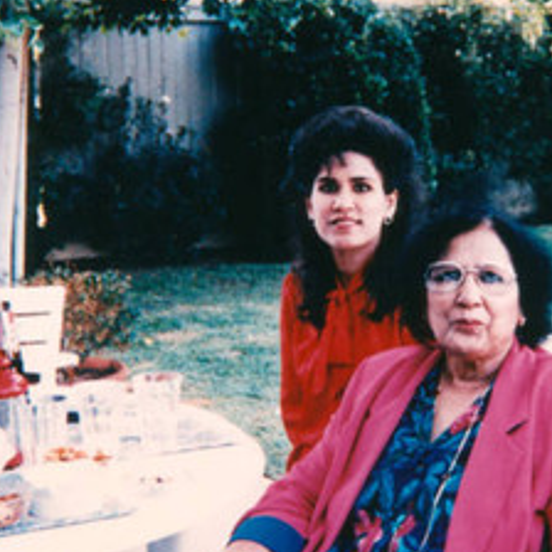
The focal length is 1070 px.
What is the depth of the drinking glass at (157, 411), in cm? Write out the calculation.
Edge pixels: (156, 371), (156, 452)
Actual span ~ 17.2 cm
Span in pixels = 452 - 371 = 81 px
Distance from the camera = focal length * actual span / span in pixels = 1070 * 17.2 / 81 = 227.2 cm
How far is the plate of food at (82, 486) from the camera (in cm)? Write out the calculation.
Edge pixels: (31, 499), (123, 486)
Actual span ~ 17.4 cm
Span in pixels = sqrt((123 - 31)**2 + (499 - 486)**2) = 93 px
Distance from the camera = focal length * actual span / span in pixels = 1070 * 17.4 / 93 = 200.2 cm
